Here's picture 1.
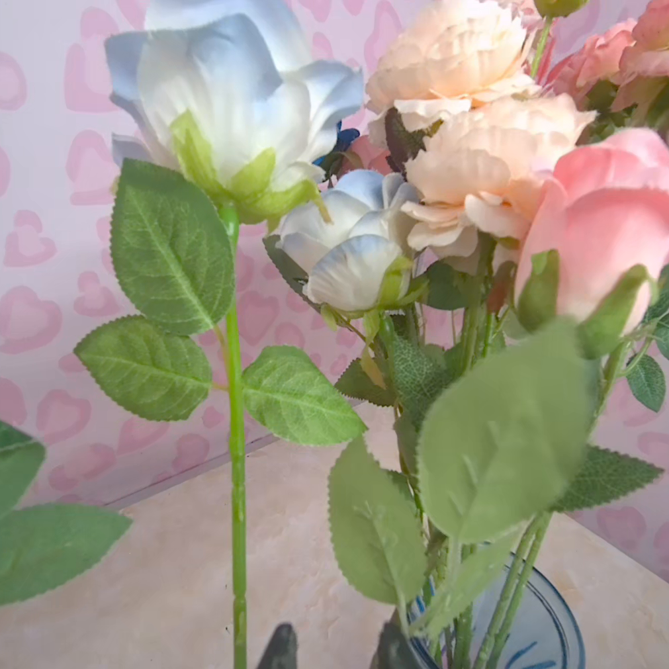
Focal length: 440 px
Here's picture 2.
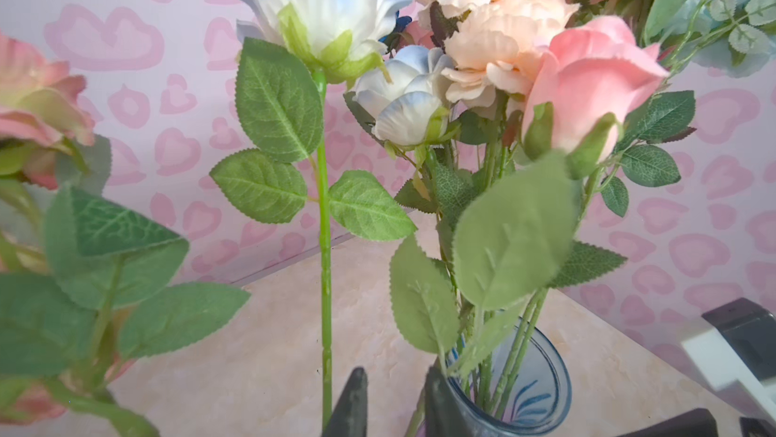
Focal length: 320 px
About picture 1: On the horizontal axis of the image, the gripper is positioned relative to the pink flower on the left.
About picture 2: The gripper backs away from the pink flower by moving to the left.
